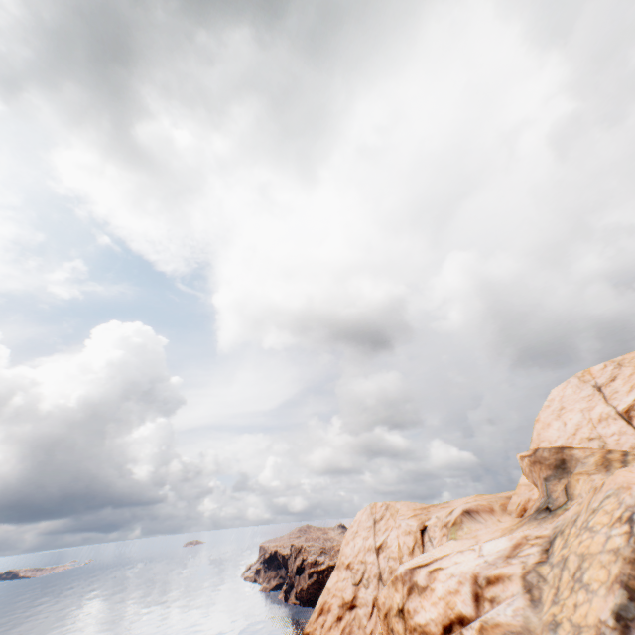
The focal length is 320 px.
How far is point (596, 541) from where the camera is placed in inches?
490

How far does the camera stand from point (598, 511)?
13.5 meters

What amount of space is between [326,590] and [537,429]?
140 feet

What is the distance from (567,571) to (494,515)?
25678 millimetres

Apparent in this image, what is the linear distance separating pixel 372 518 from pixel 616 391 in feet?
134

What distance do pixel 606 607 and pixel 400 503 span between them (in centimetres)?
4512

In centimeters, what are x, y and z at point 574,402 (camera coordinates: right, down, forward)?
(2848, 938, 3512)

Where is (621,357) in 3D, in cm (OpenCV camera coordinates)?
(3221, 426, 3362)

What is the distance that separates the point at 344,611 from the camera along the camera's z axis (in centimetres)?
4772

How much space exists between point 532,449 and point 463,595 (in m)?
24.4

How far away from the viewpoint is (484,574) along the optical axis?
16.1 metres

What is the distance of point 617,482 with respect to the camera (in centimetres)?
1375

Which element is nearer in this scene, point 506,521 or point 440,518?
point 506,521

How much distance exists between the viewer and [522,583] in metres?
14.7

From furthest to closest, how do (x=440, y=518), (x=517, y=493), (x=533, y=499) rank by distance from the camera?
(x=440, y=518) → (x=517, y=493) → (x=533, y=499)

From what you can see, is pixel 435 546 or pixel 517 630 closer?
pixel 517 630

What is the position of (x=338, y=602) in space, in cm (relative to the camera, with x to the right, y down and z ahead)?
(330, 4414, 4912)

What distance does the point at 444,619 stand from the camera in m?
16.6

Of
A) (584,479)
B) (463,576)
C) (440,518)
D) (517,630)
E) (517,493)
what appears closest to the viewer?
(517,630)

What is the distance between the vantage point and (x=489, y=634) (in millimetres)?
13445

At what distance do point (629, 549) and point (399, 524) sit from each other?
39.0 m

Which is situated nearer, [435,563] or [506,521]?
[435,563]

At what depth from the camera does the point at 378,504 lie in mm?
55844
